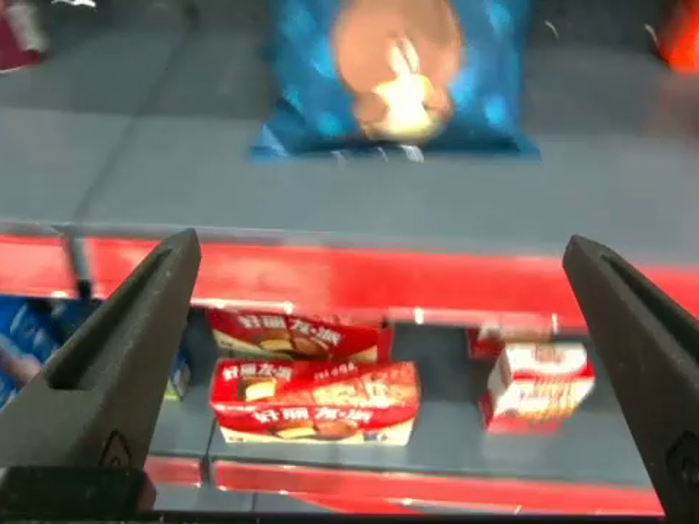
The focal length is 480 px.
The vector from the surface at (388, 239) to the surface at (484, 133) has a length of 105 mm.
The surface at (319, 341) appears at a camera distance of 610 mm.
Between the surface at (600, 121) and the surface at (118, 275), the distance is 370 mm.
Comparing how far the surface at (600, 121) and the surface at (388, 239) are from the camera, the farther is the surface at (600, 121).
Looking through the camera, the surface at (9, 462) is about 63 mm away.
